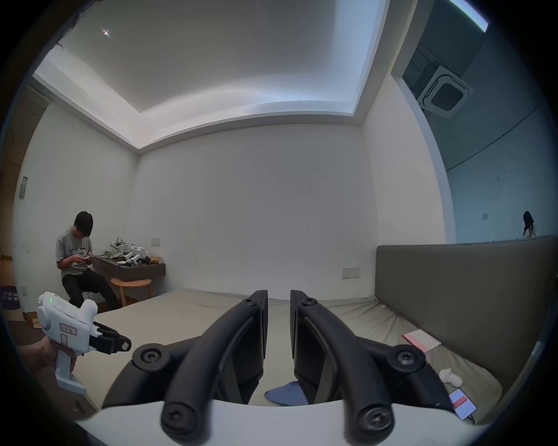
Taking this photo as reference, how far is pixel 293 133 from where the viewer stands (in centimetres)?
164.2

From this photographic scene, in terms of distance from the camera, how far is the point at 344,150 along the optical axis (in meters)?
1.552

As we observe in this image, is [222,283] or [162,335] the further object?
[222,283]

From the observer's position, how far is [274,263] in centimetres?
148.2

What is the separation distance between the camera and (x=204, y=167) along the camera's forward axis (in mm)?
1707

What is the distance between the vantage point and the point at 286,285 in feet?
4.732

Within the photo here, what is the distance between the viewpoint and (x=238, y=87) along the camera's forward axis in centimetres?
145.3

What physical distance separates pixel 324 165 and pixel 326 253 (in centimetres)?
86.6

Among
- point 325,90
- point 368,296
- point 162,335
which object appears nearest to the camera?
point 162,335

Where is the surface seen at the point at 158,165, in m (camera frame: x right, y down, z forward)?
(-1.691, -0.803, 1.818)

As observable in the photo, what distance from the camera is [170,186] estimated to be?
1734 millimetres

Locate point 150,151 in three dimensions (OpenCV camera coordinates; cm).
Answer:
(-201.9, -112.8, 189.5)

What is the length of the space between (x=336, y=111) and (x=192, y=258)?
90.63 inches

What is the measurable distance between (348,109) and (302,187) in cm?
115.6

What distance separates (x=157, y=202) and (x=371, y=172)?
2.549m

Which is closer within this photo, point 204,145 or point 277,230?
point 277,230

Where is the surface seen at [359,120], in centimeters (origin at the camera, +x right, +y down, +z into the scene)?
(90.3, -116.4, 148.2)

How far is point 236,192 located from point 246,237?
47.5 cm

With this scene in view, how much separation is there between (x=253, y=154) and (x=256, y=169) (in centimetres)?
19.4

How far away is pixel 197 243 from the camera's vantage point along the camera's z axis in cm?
159.2

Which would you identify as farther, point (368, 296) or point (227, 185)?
point (227, 185)

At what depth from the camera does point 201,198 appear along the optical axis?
5.421 ft

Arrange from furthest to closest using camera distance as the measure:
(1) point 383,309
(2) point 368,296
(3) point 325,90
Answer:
(3) point 325,90 → (2) point 368,296 → (1) point 383,309
